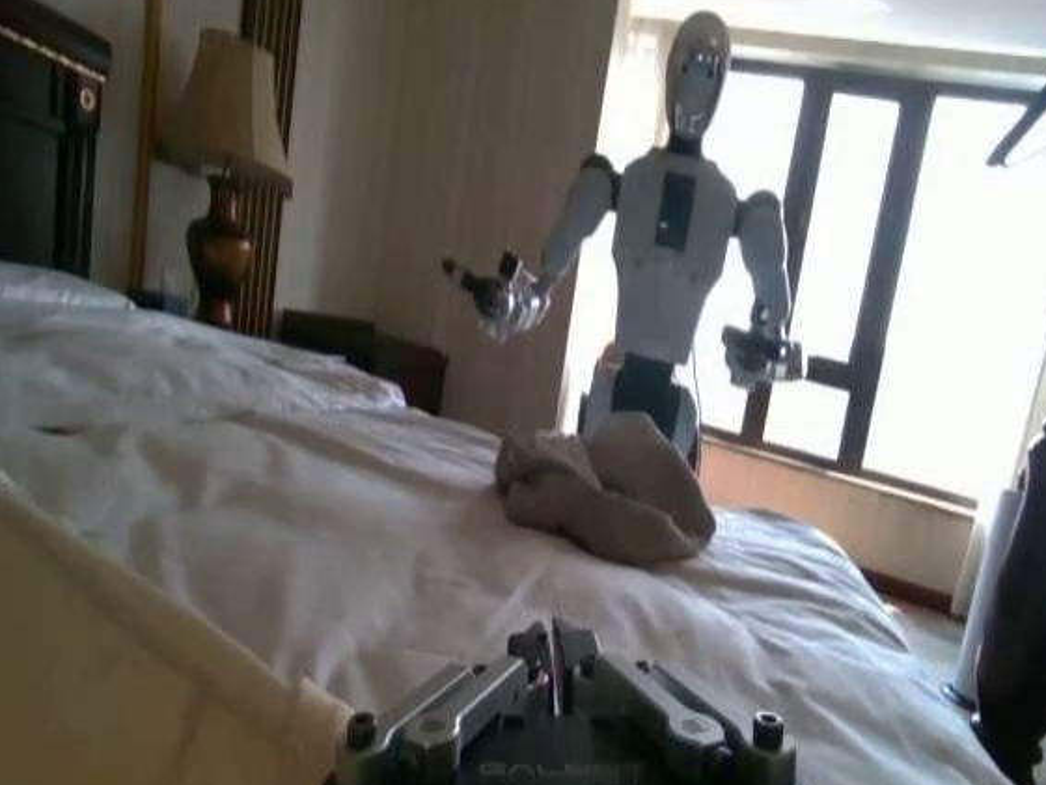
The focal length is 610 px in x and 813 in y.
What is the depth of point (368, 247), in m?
3.32
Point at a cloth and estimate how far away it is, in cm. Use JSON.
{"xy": [644, 524], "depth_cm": 80.1}
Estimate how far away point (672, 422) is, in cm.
151.3
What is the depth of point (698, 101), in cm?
144.0
